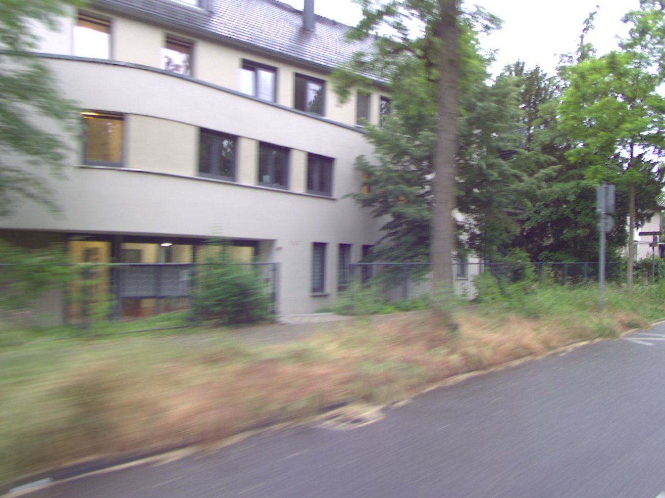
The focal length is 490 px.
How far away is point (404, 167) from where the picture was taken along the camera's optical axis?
15971mm

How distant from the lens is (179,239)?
47.8 feet

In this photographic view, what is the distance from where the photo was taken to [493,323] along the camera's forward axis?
942cm

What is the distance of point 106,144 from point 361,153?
852 cm

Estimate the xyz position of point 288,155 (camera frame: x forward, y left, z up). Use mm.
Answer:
(15652, 1397, 2868)

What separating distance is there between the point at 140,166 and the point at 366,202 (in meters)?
7.03

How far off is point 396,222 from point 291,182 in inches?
160

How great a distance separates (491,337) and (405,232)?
7529mm

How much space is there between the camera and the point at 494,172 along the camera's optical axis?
17.7 m

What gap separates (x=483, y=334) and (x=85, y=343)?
626 centimetres

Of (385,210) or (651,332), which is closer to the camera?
(651,332)

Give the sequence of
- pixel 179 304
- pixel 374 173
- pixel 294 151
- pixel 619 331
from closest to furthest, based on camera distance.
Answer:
pixel 179 304 → pixel 619 331 → pixel 294 151 → pixel 374 173

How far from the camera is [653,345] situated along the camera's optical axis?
8.92 m

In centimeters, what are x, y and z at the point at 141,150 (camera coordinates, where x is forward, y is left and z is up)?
(1218, 478, 237)

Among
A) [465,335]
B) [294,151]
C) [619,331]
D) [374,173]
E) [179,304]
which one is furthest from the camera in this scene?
[374,173]

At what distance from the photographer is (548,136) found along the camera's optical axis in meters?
22.4

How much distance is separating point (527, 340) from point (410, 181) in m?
8.49

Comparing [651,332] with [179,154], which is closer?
[651,332]

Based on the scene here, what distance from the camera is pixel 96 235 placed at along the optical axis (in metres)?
13.3

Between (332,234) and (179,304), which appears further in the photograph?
(332,234)

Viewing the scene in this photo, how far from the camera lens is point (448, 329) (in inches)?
291

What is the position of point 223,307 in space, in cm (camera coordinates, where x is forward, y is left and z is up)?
(963, 216, -111)

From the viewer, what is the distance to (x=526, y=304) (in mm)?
10948
